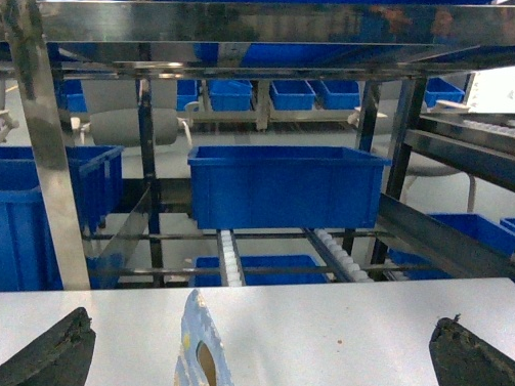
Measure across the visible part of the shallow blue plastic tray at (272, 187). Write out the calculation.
True size ≈ 43.7 cm
Edge pixels: (191, 187), (379, 187)
Apparent size = 379 - 191 = 188 px
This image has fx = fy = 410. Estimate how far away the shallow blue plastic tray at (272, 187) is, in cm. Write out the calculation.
Depth = focal length · true size / apparent size = 410 · 43.7 / 188 = 95.3 cm
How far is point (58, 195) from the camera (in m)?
0.496
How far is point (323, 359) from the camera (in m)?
0.461
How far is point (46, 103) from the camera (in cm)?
44.4
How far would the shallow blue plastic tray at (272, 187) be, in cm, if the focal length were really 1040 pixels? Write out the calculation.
Depth = focal length · true size / apparent size = 1040 · 43.7 / 188 = 241.7 cm
